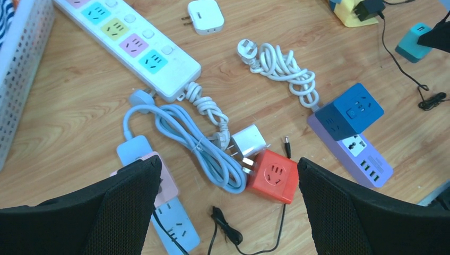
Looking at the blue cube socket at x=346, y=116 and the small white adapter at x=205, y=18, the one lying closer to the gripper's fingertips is the blue cube socket.
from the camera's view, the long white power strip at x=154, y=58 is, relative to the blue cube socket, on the left.
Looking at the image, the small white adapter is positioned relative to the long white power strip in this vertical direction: up.
